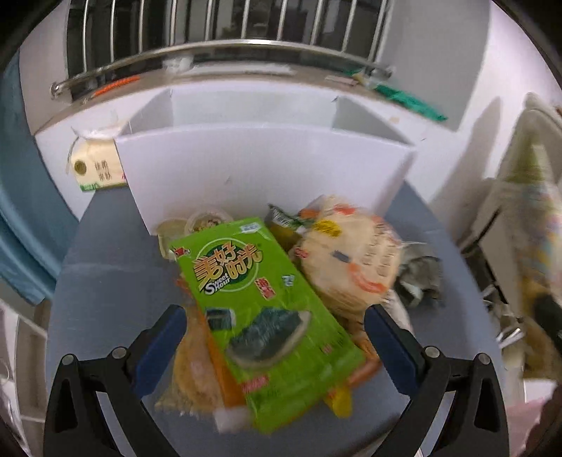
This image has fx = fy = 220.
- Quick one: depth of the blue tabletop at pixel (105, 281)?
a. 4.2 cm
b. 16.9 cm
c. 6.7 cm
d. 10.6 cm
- b.
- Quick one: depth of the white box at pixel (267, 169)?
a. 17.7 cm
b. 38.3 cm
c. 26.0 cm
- a.
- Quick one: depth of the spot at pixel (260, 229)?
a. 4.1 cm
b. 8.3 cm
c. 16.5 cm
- c.
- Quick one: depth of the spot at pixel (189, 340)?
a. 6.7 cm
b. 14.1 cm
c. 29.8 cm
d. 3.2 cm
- b.
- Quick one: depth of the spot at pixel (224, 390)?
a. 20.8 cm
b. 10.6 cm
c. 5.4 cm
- b.
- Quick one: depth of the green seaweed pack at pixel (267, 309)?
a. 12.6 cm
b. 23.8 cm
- a.
